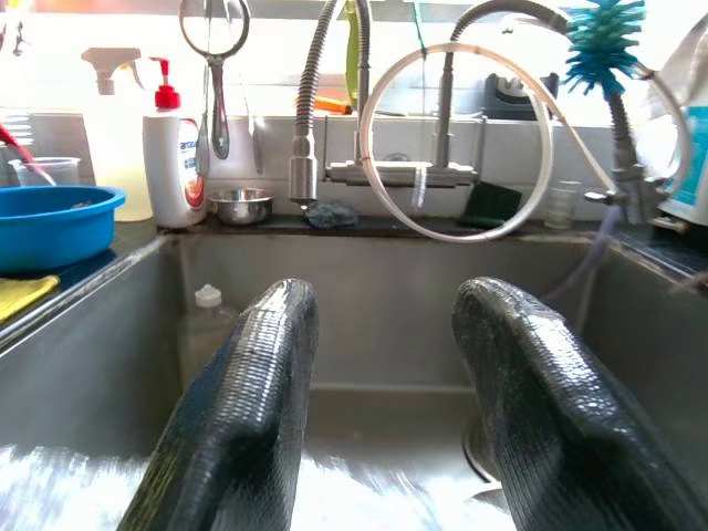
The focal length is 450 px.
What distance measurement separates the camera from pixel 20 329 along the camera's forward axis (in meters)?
0.30

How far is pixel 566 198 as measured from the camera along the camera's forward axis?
55.3cm

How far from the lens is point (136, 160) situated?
0.53m

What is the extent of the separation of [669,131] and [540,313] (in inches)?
22.93

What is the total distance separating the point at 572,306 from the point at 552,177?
170 mm

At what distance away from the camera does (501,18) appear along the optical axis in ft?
1.53

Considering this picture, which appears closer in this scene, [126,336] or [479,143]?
[126,336]

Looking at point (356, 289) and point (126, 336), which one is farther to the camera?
point (356, 289)

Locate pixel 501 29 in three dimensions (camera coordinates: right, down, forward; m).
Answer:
(0.158, -0.260, 0.480)

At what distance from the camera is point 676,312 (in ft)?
1.36

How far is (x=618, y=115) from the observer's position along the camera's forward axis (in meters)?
0.39

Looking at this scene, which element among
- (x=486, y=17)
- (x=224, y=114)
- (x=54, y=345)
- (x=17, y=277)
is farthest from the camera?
(x=224, y=114)

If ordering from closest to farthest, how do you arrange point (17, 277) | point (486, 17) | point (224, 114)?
point (17, 277), point (486, 17), point (224, 114)

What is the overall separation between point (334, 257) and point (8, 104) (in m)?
0.43

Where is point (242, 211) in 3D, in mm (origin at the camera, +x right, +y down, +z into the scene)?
(-139, -69, 546)

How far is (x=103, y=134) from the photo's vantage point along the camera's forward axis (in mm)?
530

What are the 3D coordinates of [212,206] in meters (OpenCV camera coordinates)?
(-0.184, -0.079, 0.571)

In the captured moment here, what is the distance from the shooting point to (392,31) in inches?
21.47

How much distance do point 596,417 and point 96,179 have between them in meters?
0.62

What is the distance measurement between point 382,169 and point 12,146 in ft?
1.36

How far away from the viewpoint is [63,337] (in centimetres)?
33.2

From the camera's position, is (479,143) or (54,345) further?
(479,143)

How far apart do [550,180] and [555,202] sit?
3.1 cm
